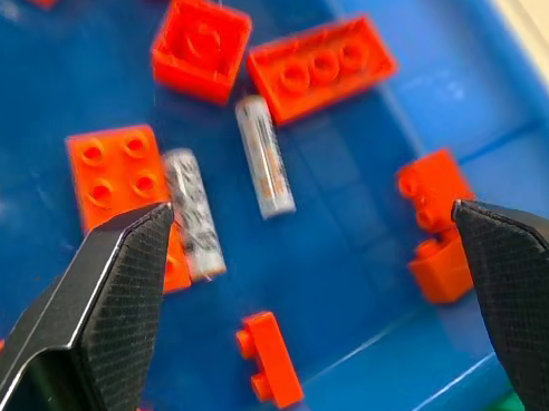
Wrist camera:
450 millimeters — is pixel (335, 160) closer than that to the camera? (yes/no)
Yes

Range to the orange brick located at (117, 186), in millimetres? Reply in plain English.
The camera is 149 millimeters from the orange brick located at (117, 186).

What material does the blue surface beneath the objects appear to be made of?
It appears to be made of smooth, glossy plastic.

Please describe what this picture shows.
Several red-orange toy building bricks and two silvery cylindrical objects lie in a blue container, with dark textured gripper fingers visible at the left and right edges.

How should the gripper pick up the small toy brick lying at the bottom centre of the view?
It should close gently on the brick's opposite sides, taking care to avoid slipping off its protruding studs.

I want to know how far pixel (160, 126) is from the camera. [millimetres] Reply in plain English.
Looks like 170 millimeters.

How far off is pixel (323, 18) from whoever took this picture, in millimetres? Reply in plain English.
I'd say 194 millimeters.

